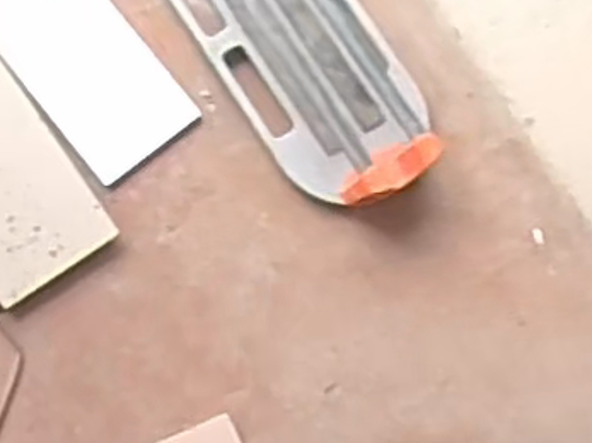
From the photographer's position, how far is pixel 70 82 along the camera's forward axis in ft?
3.160

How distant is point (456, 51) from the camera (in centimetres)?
105.7

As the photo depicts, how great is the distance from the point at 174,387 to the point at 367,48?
0.351 metres

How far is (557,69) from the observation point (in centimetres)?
108.5

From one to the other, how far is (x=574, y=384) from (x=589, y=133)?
23.7cm

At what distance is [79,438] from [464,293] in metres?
0.367

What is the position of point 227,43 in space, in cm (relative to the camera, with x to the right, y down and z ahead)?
(-6.3, -16.4, 99.8)

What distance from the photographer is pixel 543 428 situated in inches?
39.79

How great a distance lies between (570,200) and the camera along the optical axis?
3.453ft

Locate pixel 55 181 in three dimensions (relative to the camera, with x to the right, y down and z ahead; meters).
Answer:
(-0.212, -0.035, 0.944)

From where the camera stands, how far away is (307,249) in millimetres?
995

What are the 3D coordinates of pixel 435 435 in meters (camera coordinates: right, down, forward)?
(0.120, 0.187, 1.000)

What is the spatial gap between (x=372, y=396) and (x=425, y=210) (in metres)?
0.173

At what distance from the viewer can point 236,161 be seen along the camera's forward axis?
0.997 metres

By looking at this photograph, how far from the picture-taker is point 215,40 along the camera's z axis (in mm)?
997

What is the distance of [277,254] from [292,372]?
0.105m

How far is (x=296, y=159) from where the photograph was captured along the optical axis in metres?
0.995

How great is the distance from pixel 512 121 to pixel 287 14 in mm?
238
